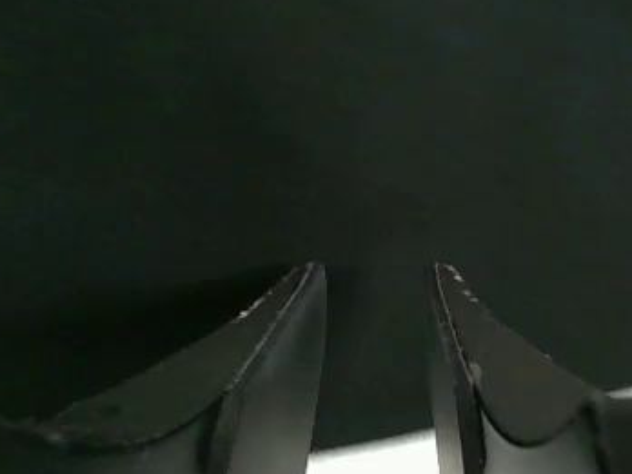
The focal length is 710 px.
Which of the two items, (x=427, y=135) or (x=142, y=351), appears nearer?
(x=142, y=351)

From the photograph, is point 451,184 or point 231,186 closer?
point 231,186

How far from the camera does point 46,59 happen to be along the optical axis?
13.1 centimetres

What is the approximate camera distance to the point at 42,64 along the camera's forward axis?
13.0cm

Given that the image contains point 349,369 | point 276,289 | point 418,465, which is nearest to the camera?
point 276,289

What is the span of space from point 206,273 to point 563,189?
112mm

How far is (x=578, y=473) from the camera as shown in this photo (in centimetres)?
4.4

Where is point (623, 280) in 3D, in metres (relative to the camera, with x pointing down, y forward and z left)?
(0.015, 0.224, -0.101)

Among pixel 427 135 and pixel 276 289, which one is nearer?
pixel 276 289

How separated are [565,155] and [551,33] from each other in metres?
0.036

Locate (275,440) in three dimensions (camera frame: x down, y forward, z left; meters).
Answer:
(0.031, 0.110, 0.006)

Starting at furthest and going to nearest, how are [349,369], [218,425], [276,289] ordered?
[349,369] → [276,289] → [218,425]

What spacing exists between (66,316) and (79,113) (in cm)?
3.8

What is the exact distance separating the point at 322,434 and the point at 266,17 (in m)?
0.097

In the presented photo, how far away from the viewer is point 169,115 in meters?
0.143

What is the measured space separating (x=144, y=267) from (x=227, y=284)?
1.8 cm

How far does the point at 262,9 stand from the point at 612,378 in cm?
16.4

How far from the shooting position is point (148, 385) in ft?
0.289

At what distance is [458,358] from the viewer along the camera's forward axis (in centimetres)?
9.4

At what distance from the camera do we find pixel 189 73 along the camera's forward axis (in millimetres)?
143

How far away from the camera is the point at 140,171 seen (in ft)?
0.463

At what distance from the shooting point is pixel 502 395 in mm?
78

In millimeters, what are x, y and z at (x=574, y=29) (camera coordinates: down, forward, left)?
(-60, 197, -75)
